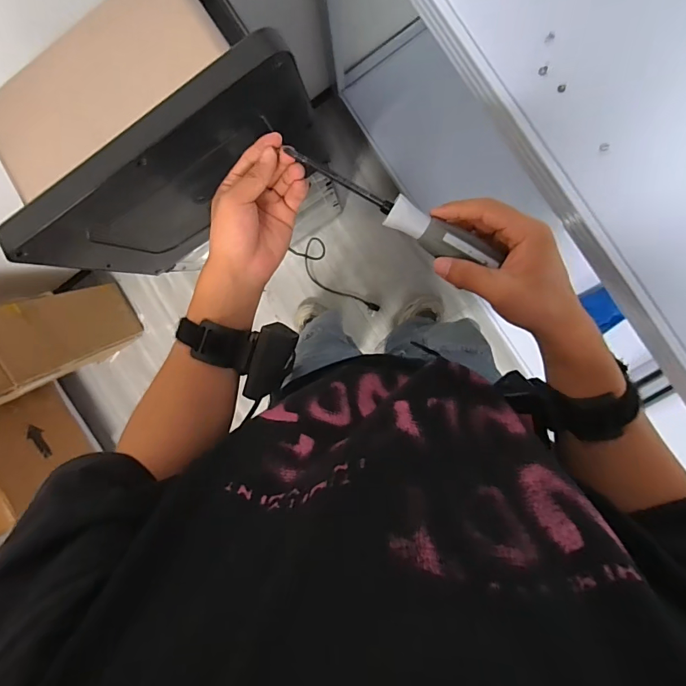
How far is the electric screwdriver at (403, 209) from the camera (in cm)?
34.9
